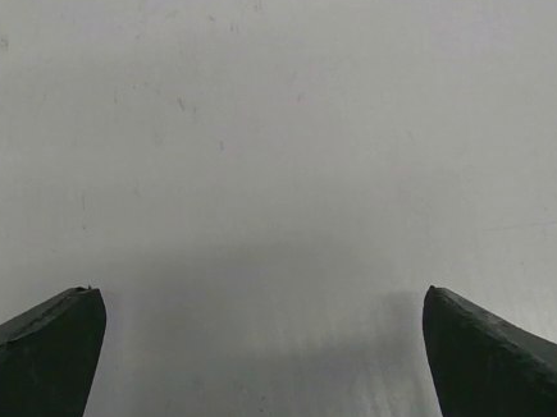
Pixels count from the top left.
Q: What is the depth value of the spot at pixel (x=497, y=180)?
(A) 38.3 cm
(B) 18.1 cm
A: (B)
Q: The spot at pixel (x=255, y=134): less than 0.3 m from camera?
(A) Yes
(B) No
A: (A)
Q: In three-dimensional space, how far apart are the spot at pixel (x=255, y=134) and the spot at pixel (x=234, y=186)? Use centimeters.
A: 2.0 cm.
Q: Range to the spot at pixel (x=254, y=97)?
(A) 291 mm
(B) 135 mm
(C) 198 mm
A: (C)
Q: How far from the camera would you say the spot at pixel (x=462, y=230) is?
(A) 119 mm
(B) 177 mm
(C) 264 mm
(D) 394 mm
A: (B)
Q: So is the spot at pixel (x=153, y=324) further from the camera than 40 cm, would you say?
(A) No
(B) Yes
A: (A)
